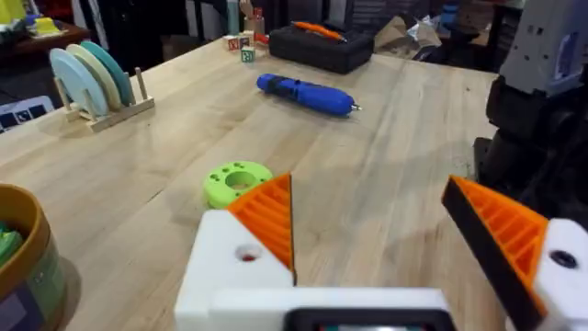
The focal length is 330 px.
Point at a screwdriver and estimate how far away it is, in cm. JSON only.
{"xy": [325, 99], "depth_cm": 60.0}
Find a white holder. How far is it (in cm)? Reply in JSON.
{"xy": [98, 122], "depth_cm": 53.8}
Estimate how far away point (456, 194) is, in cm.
18.0
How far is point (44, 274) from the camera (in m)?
0.25
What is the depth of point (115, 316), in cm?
29.3
